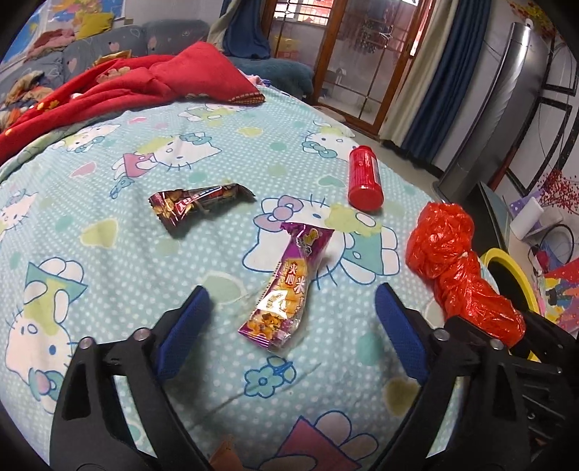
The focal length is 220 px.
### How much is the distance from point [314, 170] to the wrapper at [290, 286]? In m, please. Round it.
0.15

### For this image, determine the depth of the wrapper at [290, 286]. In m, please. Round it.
0.12

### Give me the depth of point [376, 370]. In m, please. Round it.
0.11

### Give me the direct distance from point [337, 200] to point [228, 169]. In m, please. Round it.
0.11

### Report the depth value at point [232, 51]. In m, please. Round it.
1.60

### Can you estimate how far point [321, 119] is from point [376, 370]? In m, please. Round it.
0.36

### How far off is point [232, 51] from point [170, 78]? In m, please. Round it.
2.01

